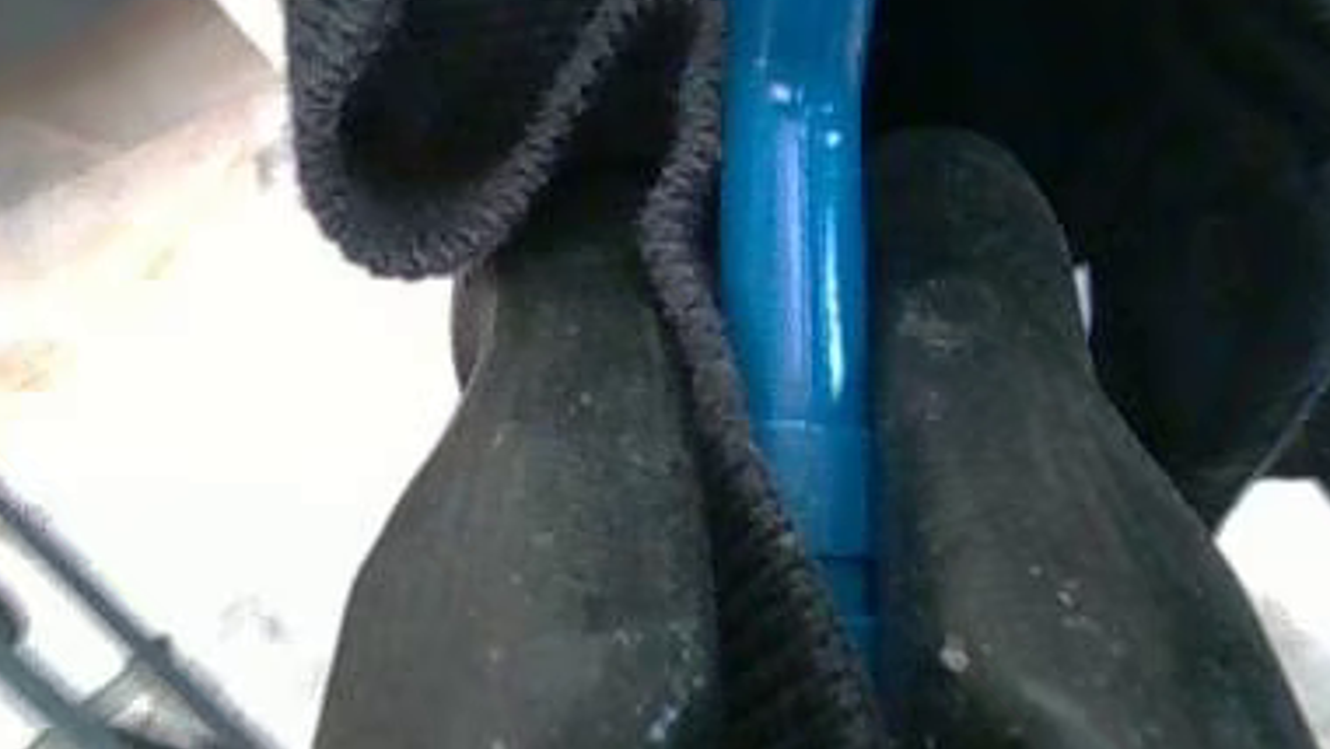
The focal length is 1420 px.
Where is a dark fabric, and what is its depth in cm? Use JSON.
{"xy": [1114, 638], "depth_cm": 5.7}
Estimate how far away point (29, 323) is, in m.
1.123
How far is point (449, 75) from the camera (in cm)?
8.1
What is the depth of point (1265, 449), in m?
0.125
